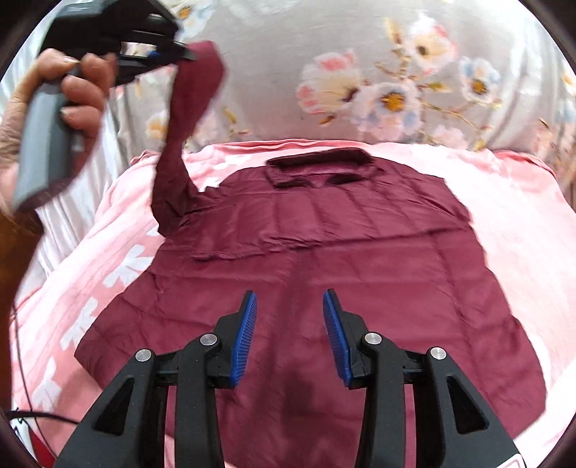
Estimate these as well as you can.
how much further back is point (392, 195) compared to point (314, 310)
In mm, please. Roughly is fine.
144 mm.
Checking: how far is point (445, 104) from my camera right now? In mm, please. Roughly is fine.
Somewhere near 421 mm.
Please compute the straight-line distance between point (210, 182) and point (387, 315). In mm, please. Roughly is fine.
About 541 mm, straight-line.
